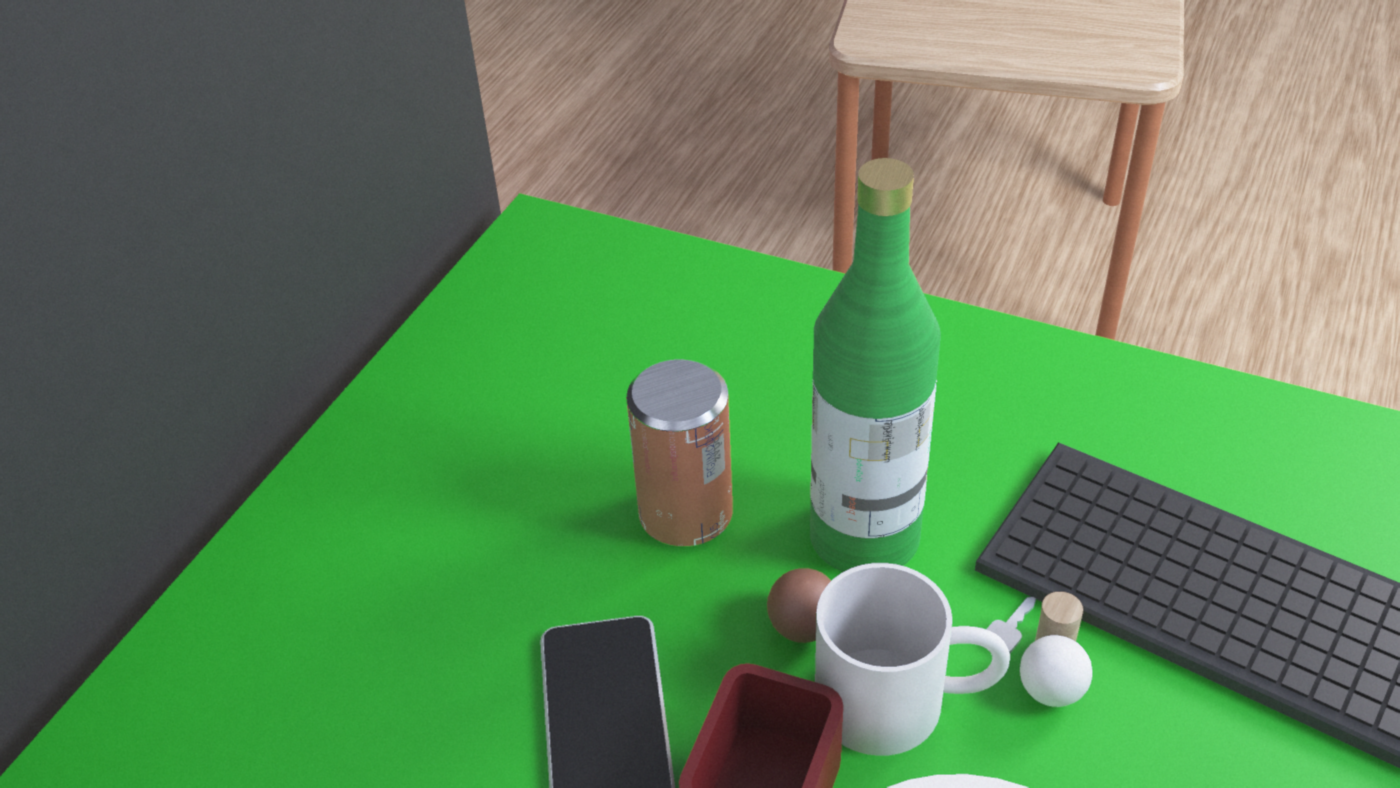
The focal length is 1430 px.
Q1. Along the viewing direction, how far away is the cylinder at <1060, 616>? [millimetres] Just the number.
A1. 881

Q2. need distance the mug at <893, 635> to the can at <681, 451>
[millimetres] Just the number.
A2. 177

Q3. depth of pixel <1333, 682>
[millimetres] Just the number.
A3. 870

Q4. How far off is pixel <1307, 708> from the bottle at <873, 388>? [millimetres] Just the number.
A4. 326

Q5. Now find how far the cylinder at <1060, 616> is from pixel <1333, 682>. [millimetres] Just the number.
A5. 168

